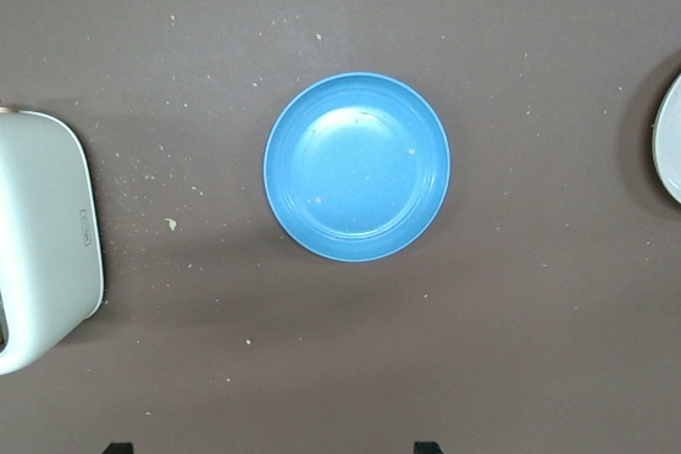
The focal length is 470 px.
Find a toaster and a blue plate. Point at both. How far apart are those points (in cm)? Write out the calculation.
Toaster: at (45, 232), depth ≈ 40.6 cm
Blue plate: at (356, 166), depth ≈ 51.9 cm
Difference across the image ≈ 29.3 cm
Depth difference = 51.9 − 40.6 = 11.3 cm
Distance = √(difference across the image² + depth difference²) = √(29.3² + 11.3²) = 31.4 cm
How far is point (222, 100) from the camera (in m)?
0.50
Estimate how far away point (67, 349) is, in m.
0.57
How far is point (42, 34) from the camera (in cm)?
47.3
